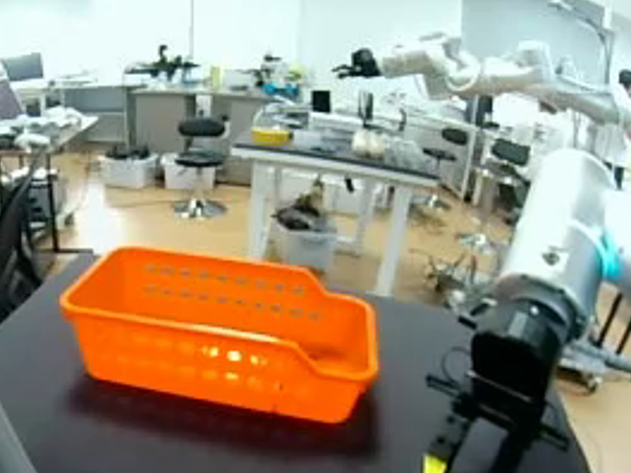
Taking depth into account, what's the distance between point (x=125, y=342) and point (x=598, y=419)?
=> 2.17 metres
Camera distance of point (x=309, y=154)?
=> 1.70 metres
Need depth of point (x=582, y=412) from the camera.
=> 1.94 metres
